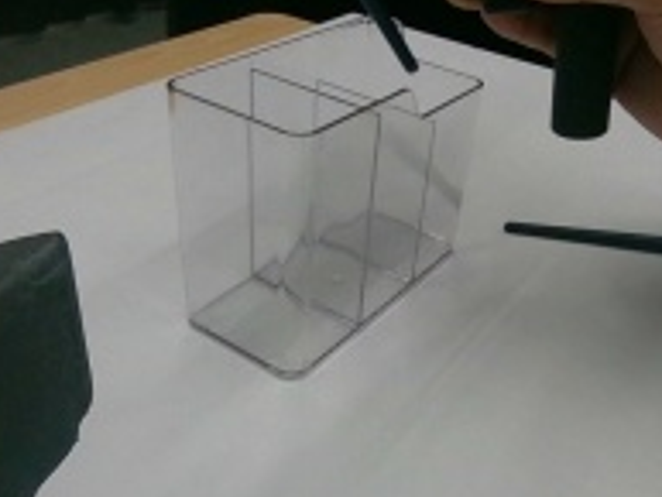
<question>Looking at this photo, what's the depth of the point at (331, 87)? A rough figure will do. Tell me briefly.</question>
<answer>Its depth is about 321 millimeters.</answer>
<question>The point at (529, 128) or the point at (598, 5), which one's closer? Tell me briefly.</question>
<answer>The point at (598, 5).</answer>
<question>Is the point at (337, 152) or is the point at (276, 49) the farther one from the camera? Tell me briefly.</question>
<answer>The point at (276, 49) sits farther back.</answer>
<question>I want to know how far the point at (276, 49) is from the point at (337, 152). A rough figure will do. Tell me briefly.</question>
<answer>Close to 73 millimeters.</answer>
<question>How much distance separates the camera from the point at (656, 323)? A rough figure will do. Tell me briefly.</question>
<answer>I'd estimate 325 millimeters.</answer>
